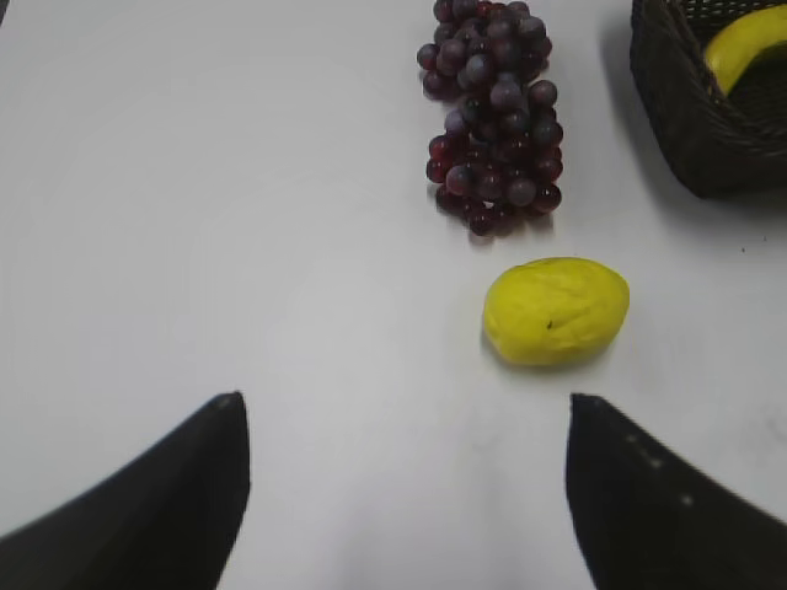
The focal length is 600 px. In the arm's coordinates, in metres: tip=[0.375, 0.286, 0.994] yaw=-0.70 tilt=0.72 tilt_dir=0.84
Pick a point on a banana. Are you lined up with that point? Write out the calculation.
Banana: at (743, 47)
Spot straight below the gripper: (388, 484)
Offset right in the picture ≈ 0.231 m
Offset up in the picture ≈ 0.280 m
Picture right, in the arm's axes = (cos(yaw), sin(yaw)) = (cos(-0.70), sin(-0.70)) = (0.765, -0.644)
Picture up, in the arm's axes = (-sin(yaw), cos(yaw)) = (0.644, 0.765)
Move = offset right · picture right + offset up · picture up = 0.231 · (0.765, -0.644) + 0.280 · (0.644, 0.765) = (0.357, 0.065) m
New position = tip + move = (0.375, 0.286) + (0.357, 0.065) = (0.732, 0.351) m
Distance to move = √(0.357² + 0.065²) = 0.363 m
Lined up (within 0.02 m)? 0.363 ≥ 0.02, so no
